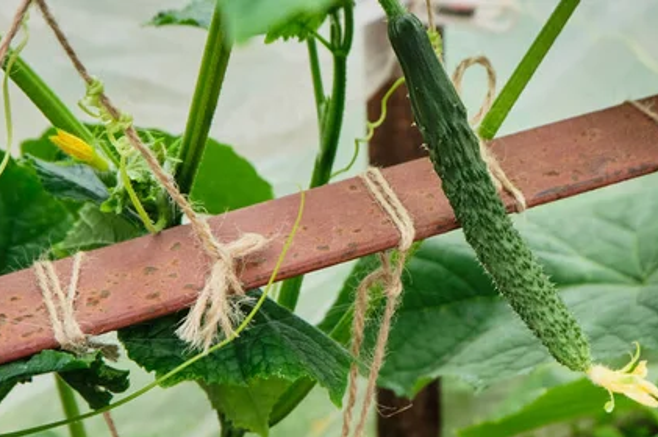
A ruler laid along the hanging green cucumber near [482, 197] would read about 17.7 centimeters.
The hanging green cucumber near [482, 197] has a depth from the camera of 55.8 centimeters.
